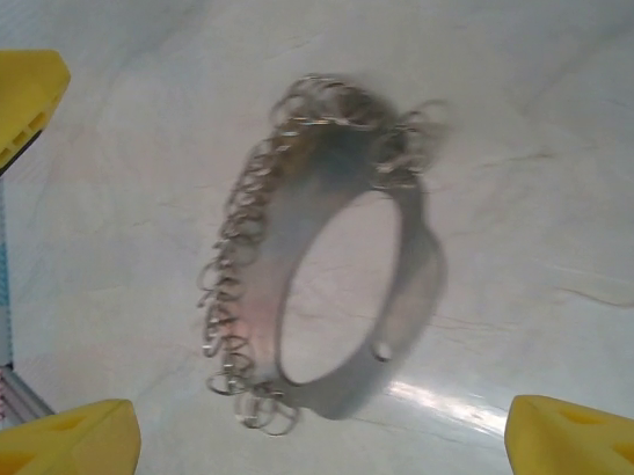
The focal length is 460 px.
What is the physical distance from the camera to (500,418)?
6.55 inches

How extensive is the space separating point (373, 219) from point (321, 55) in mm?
81

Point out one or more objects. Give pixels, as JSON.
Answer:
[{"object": "keyring", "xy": [284, 242]}]

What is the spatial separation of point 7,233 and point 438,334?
581 millimetres

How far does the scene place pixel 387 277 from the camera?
19.5 cm

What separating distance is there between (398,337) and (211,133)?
6.39 inches

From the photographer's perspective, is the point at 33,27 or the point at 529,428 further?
the point at 33,27

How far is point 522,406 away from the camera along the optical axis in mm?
86

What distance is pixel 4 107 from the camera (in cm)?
20.5

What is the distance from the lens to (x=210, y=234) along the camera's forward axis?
0.278 metres

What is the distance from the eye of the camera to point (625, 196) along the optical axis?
13.7 centimetres

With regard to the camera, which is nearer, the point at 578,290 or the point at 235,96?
the point at 578,290

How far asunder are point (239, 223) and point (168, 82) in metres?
0.114

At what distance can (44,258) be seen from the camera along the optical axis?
0.478 meters

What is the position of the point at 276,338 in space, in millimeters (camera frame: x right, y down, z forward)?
(-22, 55, 245)

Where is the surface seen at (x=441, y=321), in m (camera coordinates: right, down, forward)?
(0.049, 0.033, 0.180)

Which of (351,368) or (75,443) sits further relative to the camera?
(351,368)

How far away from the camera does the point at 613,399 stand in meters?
0.142
